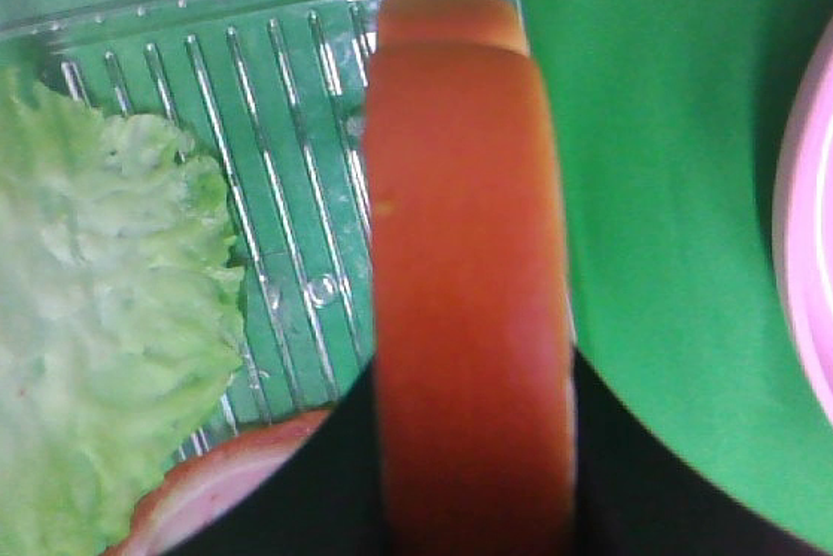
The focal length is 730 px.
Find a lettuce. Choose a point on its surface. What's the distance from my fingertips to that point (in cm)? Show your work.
Where the fingertips would meet: at (470, 382), depth ~ 12.1 cm
Lettuce: at (121, 319), depth ~ 19.7 cm
Forward = object depth - fingertip depth = 19.7 - 12.1 = 7.6 cm
Right of the fingertips ~ -9.3 cm
Down from the fingertips ~ 0.3 cm
Straight-line distance = sqrt(forward**2 + right**2 + down**2) = sqrt(7.6**2 + (-9.3)**2 + 0.3**2) = 12.0 cm
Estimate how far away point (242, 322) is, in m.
0.216
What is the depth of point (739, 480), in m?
0.233
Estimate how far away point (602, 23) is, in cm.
19.3
